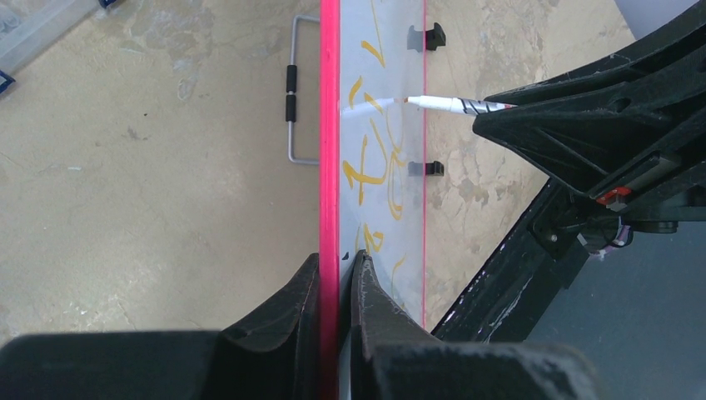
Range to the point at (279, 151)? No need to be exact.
Looks like 36 cm.
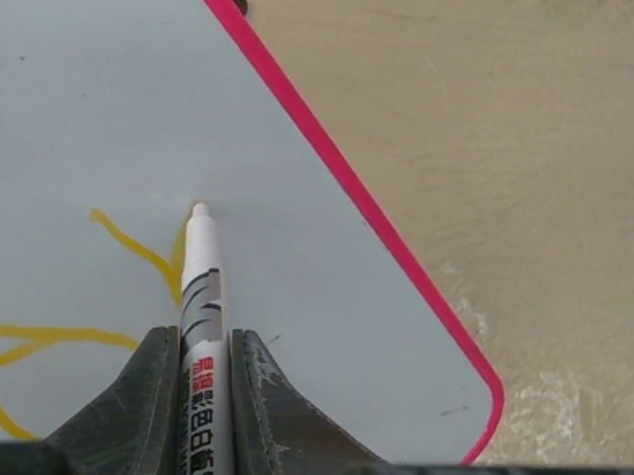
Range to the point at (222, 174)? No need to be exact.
Looks like 17 cm.
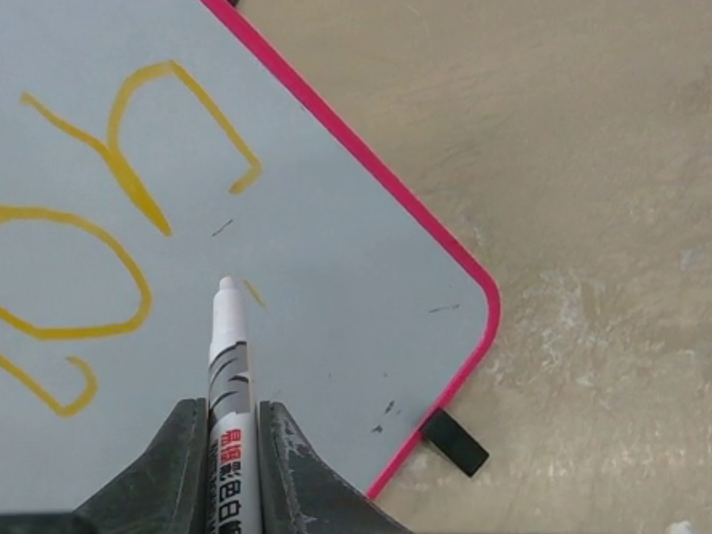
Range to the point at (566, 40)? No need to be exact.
Looks like 37 cm.
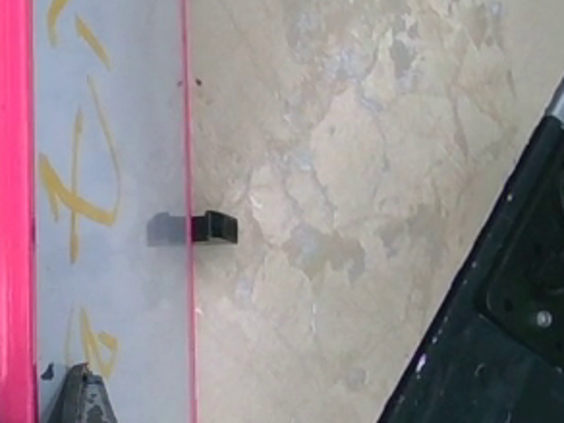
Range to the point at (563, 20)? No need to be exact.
Looks like 56 cm.
